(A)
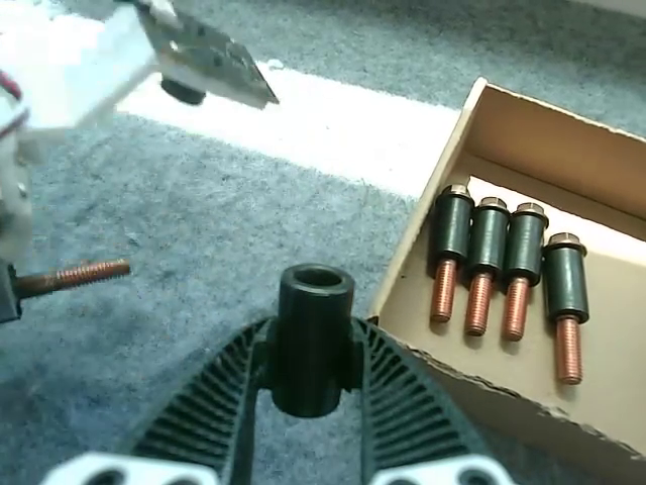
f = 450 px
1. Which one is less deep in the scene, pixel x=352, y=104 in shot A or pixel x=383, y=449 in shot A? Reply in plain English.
Out of pixel x=352, y=104 in shot A and pixel x=383, y=449 in shot A, closest to the camera is pixel x=383, y=449 in shot A.
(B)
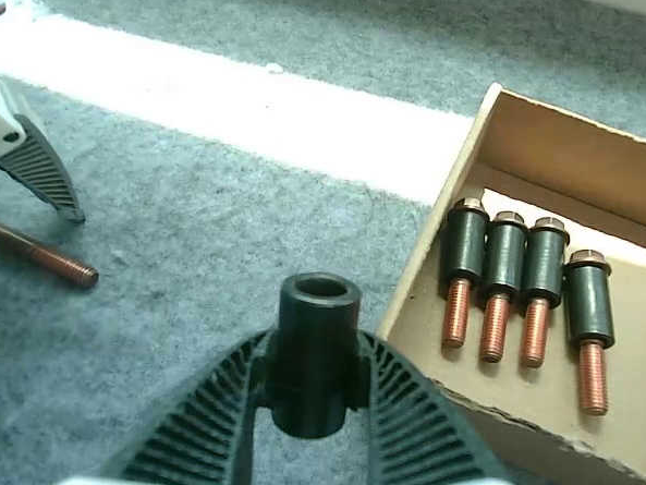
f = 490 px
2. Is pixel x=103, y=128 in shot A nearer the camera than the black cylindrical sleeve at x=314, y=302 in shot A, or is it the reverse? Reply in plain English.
Weighing pixel x=103, y=128 in shot A against the black cylindrical sleeve at x=314, y=302 in shot A for camera distance, the nearer is the black cylindrical sleeve at x=314, y=302 in shot A.
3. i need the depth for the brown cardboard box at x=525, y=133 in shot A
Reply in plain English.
From where the picture was taken, the brown cardboard box at x=525, y=133 in shot A is about 9.9 inches away.
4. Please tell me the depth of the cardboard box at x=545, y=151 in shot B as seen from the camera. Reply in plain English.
By my estimate, the cardboard box at x=545, y=151 in shot B is 10.0 inches from the camera.
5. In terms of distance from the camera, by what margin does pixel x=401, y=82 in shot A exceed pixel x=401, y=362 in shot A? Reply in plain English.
The depth offset of pixel x=401, y=82 in shot A relative to pixel x=401, y=362 in shot A is 8.2 inches.
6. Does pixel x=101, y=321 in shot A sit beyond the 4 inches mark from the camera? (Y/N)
Y.
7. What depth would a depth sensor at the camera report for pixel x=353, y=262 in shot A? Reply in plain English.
Looking through the camera, pixel x=353, y=262 in shot A is about 9.2 inches away.
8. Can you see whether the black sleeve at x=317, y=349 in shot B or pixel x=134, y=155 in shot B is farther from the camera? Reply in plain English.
For the black sleeve at x=317, y=349 in shot B versus pixel x=134, y=155 in shot B, the deeper object is pixel x=134, y=155 in shot B.
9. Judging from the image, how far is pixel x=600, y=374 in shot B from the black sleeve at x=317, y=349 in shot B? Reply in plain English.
The black sleeve at x=317, y=349 in shot B lies at a distance from pixel x=600, y=374 in shot B of about 5.9 inches.
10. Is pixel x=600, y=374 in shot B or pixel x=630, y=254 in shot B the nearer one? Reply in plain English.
Weighing pixel x=600, y=374 in shot B against pixel x=630, y=254 in shot B for camera distance, the nearer is pixel x=600, y=374 in shot B.
